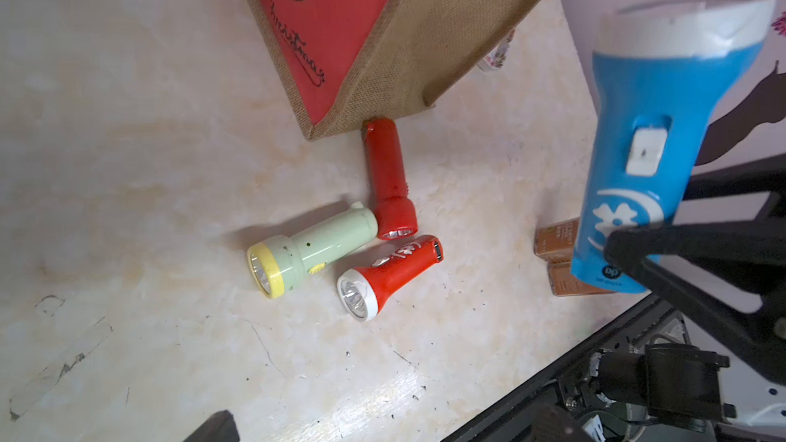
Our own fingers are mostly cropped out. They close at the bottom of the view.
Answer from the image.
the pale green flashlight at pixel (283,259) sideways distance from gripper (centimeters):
left: 7.9
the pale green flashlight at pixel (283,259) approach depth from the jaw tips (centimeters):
17.2
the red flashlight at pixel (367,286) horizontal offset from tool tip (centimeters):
left: 1.4
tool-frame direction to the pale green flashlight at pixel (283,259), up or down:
down
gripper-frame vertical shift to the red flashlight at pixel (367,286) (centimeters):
down: 8.0
